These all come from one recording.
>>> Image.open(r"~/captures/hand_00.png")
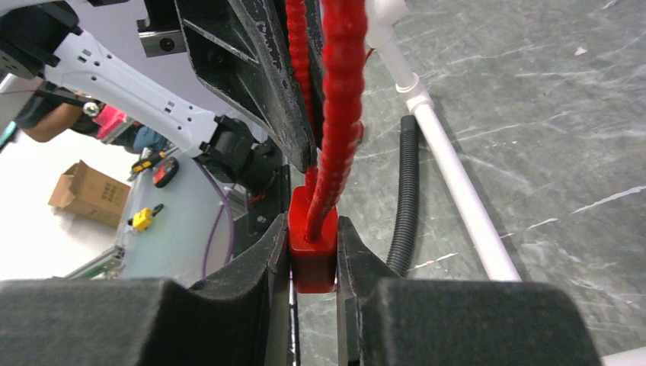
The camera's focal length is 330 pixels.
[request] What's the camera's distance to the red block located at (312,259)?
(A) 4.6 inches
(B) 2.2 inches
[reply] A
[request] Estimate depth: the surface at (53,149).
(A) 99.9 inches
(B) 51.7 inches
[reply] A
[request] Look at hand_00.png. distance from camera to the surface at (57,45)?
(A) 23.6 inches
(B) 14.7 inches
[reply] B
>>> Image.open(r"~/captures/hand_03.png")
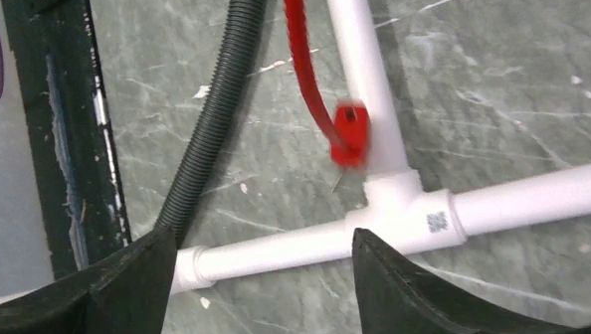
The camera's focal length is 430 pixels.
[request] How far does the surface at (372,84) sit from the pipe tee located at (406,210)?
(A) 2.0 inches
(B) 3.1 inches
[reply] B
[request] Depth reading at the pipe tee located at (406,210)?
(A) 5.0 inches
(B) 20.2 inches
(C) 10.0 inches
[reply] C
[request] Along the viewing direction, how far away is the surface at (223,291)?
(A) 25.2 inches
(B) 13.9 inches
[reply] B
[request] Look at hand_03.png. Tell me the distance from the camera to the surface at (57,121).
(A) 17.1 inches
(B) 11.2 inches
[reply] A
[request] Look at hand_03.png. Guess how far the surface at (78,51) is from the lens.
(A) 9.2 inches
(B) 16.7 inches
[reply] B
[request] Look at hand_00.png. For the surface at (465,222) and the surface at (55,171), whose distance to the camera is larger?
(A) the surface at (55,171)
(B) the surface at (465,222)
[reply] A
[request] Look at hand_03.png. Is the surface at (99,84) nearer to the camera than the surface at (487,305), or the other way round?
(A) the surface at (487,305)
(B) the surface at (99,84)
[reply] A
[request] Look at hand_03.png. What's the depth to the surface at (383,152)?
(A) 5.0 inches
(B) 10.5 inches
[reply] B
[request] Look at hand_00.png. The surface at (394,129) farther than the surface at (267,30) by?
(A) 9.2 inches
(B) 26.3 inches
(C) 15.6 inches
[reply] C
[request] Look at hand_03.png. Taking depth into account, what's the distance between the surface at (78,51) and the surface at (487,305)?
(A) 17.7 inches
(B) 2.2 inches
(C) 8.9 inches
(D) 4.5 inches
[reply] A
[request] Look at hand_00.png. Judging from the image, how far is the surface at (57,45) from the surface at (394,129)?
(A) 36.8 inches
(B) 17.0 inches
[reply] B
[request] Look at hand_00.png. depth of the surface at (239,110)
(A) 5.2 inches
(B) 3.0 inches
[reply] A
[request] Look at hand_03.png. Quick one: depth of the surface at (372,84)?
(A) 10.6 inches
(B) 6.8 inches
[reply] A
